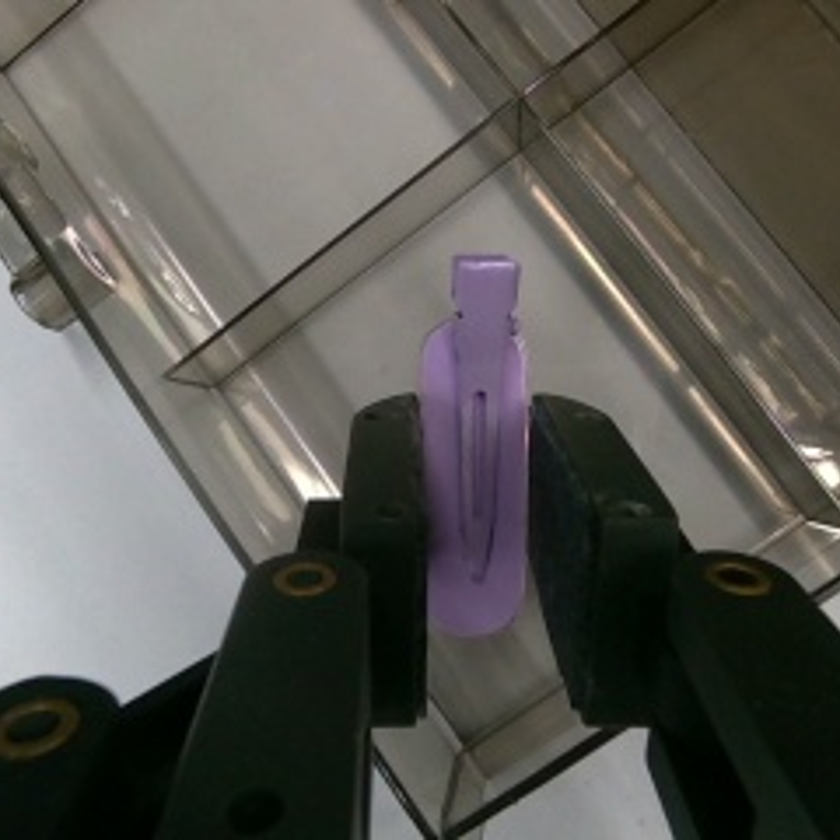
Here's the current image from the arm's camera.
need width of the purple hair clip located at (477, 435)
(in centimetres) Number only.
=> 1.2
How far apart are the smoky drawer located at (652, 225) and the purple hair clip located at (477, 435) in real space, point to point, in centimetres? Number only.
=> 5.3
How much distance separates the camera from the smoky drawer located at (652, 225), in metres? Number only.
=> 0.119
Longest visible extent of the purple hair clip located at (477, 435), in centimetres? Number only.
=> 4.5
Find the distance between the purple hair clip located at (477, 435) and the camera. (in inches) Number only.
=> 3.5
